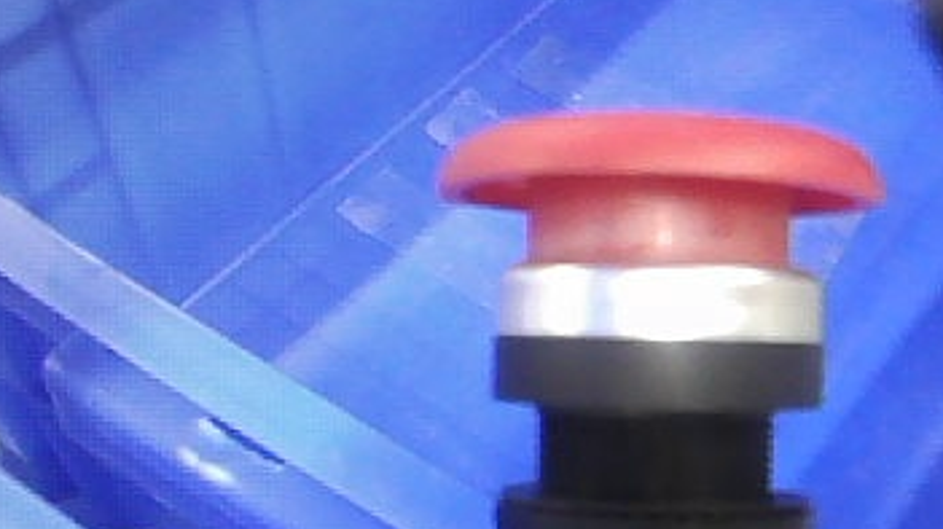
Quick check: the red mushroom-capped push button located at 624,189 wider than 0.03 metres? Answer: Nope.
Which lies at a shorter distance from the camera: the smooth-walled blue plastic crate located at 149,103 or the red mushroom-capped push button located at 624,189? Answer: red mushroom-capped push button
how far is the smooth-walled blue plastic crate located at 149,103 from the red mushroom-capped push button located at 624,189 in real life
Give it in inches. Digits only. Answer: 13
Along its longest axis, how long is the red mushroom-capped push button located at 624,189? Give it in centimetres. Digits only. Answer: 4
